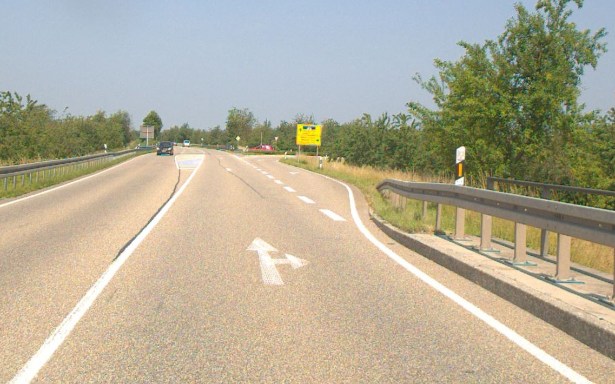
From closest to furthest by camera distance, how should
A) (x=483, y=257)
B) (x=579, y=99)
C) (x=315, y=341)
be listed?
(x=315, y=341), (x=483, y=257), (x=579, y=99)

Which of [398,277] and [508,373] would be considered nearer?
[508,373]

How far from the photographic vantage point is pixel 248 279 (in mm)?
9655

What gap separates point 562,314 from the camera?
7834 mm

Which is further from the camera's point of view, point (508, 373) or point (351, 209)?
point (351, 209)

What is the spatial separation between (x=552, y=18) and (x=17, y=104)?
46.8 m

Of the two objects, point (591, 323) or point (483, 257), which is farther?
point (483, 257)

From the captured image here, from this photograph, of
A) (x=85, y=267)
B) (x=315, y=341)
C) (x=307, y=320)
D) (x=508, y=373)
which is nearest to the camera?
(x=508, y=373)

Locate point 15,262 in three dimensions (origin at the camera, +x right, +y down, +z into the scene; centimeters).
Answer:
(-350, 82, 1033)

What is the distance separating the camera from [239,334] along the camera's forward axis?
6.99m

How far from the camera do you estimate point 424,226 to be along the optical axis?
46.6 feet

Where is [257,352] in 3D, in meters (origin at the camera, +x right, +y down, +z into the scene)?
(-0.37, 1.12, 6.45)

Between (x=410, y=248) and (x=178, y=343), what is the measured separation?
6.89m

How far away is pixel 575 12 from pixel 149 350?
19435mm

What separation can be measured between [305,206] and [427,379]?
1554 centimetres

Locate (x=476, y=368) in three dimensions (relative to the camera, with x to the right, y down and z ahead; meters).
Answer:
(1.16, 1.15, 6.21)

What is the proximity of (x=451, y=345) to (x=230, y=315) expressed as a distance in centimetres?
195

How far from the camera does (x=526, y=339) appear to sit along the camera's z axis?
7.25 metres

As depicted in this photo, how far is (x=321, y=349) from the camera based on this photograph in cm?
659

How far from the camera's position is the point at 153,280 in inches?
366

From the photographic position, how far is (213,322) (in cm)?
736

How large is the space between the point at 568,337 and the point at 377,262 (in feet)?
13.9

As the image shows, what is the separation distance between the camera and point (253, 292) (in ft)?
29.1
